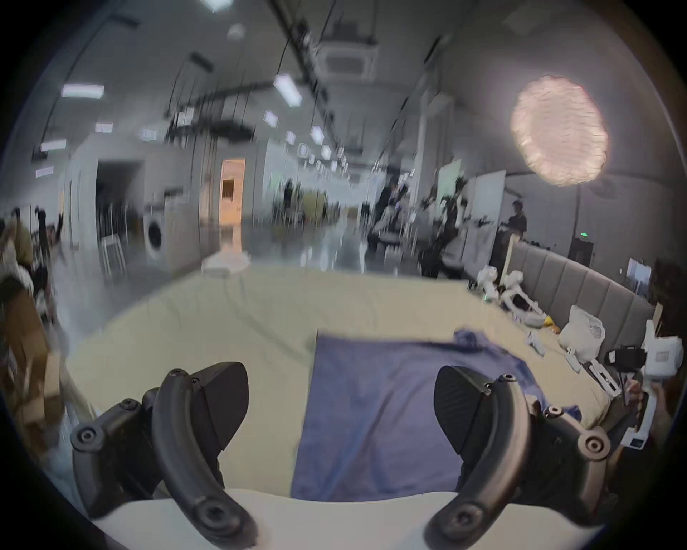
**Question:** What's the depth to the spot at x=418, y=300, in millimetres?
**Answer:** 905 millimetres

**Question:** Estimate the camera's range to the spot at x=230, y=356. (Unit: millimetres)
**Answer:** 442 millimetres

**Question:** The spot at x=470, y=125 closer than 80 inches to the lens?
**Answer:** No

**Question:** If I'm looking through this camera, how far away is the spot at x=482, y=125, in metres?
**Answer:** 4.625 metres

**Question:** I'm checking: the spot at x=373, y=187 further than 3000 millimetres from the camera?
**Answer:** Yes

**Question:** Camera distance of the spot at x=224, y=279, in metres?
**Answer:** 0.885 metres

